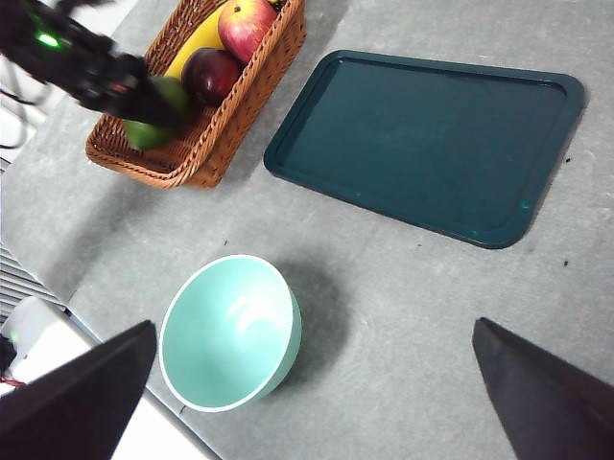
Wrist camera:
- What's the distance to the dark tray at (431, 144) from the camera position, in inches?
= 15.3
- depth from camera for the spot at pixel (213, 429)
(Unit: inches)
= 14.2
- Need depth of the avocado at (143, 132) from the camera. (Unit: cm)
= 48.6
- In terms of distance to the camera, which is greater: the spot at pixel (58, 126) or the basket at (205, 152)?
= spot at pixel (58, 126)
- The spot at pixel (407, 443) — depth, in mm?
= 297
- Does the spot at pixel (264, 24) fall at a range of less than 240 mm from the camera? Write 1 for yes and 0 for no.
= 0
